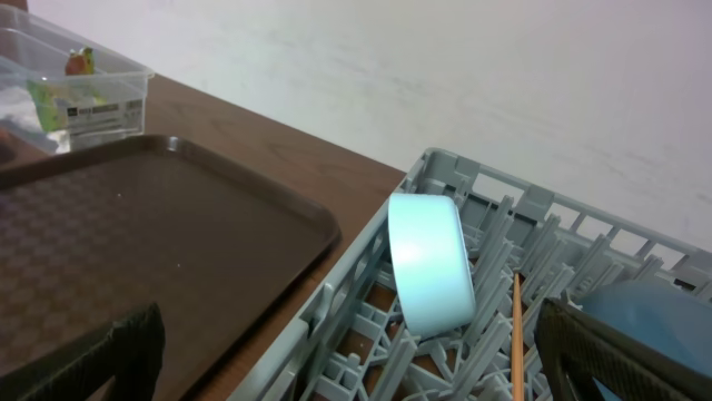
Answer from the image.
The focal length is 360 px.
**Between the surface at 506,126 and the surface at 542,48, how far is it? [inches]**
4.5in.

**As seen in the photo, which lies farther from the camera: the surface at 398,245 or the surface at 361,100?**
The surface at 361,100.

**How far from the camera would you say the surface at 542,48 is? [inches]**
19.3in.

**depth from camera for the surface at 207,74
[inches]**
27.5in.

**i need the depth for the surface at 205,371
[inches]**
9.5in.

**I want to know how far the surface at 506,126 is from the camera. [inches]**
21.4in.

